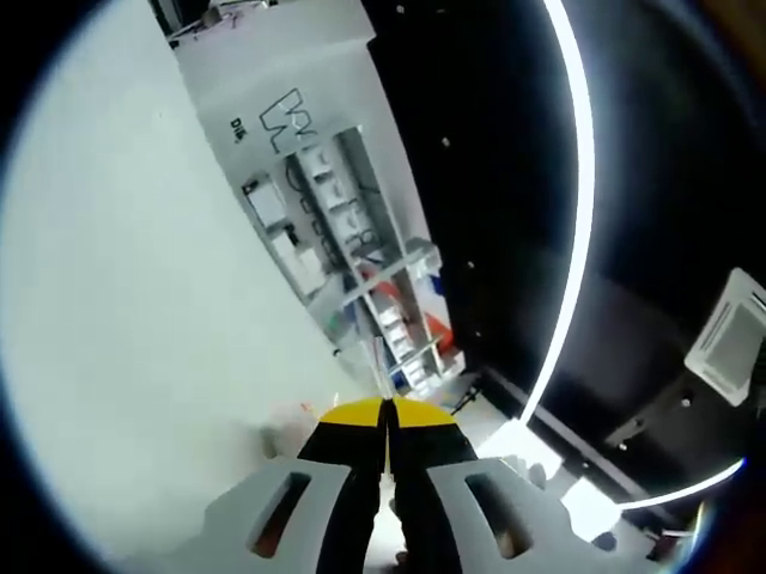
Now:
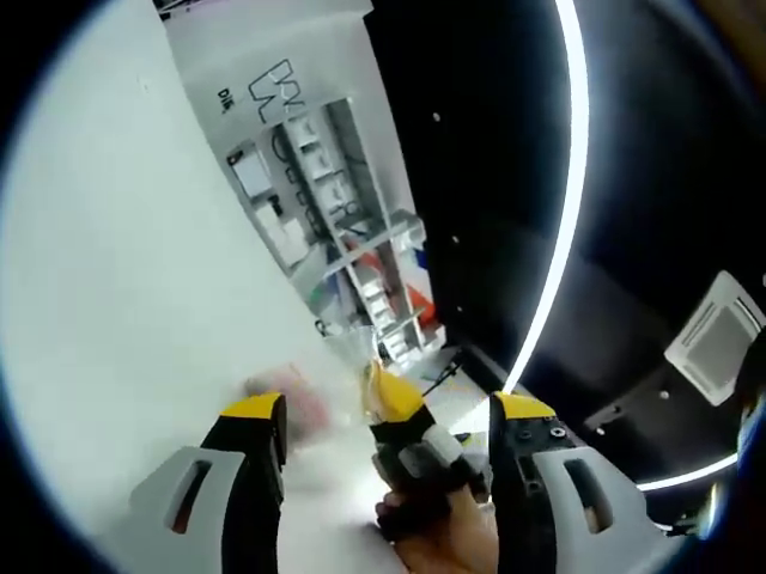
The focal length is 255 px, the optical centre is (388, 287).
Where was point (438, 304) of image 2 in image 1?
[456, 330]
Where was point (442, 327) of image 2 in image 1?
[460, 353]
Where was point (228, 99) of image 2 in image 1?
[240, 129]
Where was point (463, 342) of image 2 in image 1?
[483, 367]
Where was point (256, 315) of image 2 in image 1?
[278, 348]
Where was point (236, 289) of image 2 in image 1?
[258, 323]
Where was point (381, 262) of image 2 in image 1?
[398, 290]
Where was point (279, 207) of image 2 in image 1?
[295, 236]
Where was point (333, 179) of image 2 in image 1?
[347, 209]
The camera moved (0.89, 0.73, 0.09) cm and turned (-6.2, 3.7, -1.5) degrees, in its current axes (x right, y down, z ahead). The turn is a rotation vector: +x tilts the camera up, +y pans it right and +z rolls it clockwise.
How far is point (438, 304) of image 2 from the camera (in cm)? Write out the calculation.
Same point in image 1: (456, 330)
Lens distortion: small
Without the rotation = (456, 330) rotated by (6.2, -3.7, 1.5) degrees = (437, 303)
Shift in x = 437 - 438 = -1 px, too small to triangulate
Estimated depth ~ 470.6 cm
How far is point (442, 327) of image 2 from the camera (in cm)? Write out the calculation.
Same point in image 1: (460, 353)
Lens distortion: small
Without the rotation = (460, 353) rotated by (6.2, -3.7, 1.5) degrees = (440, 325)
Shift in x = 440 - 442 = -2 px, too small to triangulate
Estimated depth ~ 506.7 cm
